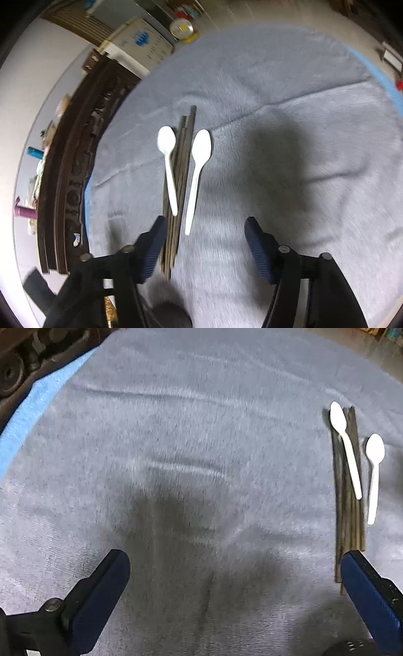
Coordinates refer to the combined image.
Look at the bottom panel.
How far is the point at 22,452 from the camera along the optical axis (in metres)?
0.222

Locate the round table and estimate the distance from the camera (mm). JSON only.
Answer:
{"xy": [173, 405], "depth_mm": 280}

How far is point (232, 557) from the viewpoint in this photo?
19.6cm

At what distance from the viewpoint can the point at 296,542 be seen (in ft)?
0.677

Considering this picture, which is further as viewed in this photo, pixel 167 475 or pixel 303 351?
pixel 303 351

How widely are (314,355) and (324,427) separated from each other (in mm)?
236

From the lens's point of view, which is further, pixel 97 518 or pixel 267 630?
pixel 97 518

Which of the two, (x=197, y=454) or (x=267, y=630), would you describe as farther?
(x=197, y=454)

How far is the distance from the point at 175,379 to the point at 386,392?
0.435 m

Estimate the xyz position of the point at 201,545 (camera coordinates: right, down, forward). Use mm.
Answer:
(0, 43, 199)

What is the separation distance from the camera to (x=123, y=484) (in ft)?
0.722

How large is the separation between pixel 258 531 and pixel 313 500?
69 millimetres

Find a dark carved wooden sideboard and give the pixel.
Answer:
(12, 337)

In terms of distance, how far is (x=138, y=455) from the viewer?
238 millimetres

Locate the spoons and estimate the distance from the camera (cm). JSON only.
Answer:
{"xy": [374, 470], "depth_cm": 26.0}

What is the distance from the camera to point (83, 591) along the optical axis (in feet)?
0.249

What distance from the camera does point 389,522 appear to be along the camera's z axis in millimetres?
224

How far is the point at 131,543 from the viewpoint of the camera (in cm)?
19.4

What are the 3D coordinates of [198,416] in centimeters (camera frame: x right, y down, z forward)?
(-0.5, -8.6, 27.4)

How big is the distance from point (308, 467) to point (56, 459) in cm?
27.0
